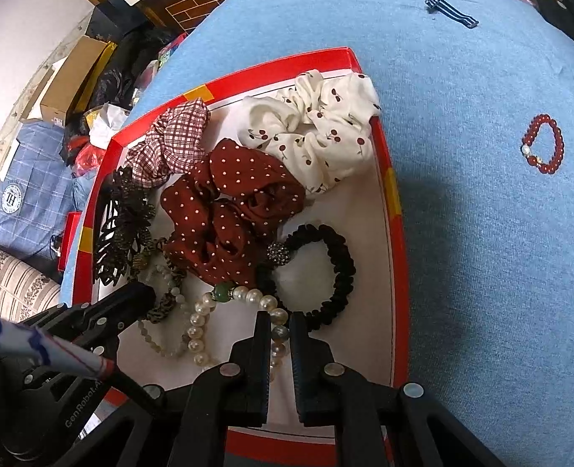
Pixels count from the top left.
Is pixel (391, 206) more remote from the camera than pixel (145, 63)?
no

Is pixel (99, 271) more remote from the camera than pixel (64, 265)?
no

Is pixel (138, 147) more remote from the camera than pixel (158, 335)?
yes

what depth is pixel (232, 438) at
4.5 inches

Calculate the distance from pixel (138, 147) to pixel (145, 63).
37.2 inches

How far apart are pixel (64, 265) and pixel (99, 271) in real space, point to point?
36.9 inches

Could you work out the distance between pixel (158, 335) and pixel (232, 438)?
3.6 inches

